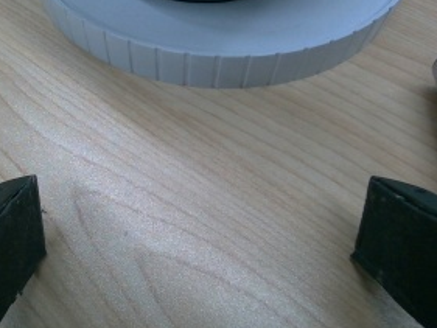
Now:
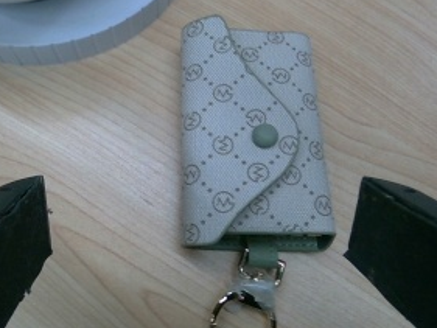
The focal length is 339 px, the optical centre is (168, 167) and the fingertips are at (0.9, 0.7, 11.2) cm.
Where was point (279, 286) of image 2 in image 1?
out of view
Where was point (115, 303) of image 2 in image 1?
out of view
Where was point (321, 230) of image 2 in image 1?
out of view
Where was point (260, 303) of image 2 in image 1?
out of view
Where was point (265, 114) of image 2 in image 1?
out of view
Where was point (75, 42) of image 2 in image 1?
[279, 57]
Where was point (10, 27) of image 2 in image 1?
[181, 31]
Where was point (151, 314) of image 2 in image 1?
out of view
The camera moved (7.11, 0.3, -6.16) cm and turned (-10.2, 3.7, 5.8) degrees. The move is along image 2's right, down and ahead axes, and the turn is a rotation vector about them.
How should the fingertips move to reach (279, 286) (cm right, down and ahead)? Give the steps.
Match in image 1: out of view, so can't triangulate
Depth ≈ 14.4 cm
Right of the camera = (x − centre x) × depth / focal length = (279 − 168) × 14.4 / 339 = 4.7 cm
Down from the camera = (y − centre y) × depth / focal length = (286 − 167) × 14.4 / 339 = 5.1 cm
Offset = (right, down, depth) − fingertips = (4.7, 5.1, 14.4) − (0.9, 0.7, 11.2) = (3.8, 4.4, 3.2) cm
Between the fingers? no
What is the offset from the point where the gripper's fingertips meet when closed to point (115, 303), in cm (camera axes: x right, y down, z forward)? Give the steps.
Match in image 1: out of view, so can't triangulate
Depth ≈ 14.3 cm
Right of the camera = (x − centre x) × depth / focal length = (115 − 168) × 14.3 / 339 = -2.2 cm
Down from the camera = (y − centre y) × depth / focal length = (303 − 167) × 14.3 / 339 = 5.7 cm
Offset = (right, down, depth) − fingertips = (-2.2, 5.7, 14.3) − (0.9, 0.7, 11.2) = (-3.1, 5.0, 3.1) cm
Between the fingers? no
